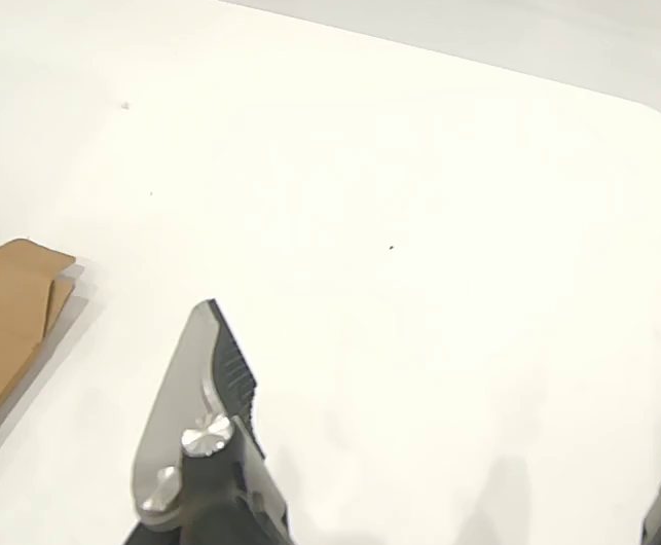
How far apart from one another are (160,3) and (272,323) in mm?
399

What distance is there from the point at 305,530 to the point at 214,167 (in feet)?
0.869

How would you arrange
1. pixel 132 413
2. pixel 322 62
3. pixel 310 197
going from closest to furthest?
pixel 132 413
pixel 310 197
pixel 322 62

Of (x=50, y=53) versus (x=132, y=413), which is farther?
(x=50, y=53)

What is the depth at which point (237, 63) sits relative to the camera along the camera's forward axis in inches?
18.94

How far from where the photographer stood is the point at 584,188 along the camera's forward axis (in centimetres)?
37.5

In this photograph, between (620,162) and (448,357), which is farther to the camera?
(620,162)

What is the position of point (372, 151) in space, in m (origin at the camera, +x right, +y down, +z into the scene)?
(0.038, -0.097, 0.406)

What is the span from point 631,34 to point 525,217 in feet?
6.766

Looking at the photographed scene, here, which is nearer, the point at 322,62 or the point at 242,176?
the point at 242,176

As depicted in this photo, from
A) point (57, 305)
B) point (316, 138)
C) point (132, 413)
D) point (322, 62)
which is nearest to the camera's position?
point (132, 413)

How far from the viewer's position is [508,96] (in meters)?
0.451

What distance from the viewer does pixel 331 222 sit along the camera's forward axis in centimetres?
36.3

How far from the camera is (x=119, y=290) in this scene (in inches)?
13.23

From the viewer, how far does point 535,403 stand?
273 mm

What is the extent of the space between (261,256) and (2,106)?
26.5 centimetres

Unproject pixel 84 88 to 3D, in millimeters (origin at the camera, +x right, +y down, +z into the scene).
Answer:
(-198, -151, 460)

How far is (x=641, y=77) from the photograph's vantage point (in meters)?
1.651

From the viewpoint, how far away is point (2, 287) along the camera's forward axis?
0.331 meters

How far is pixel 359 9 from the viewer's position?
1905mm

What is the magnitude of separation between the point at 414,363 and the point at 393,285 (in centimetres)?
5.8

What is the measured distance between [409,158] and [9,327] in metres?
0.285

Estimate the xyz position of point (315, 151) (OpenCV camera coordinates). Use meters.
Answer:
(-0.008, -0.095, 0.408)
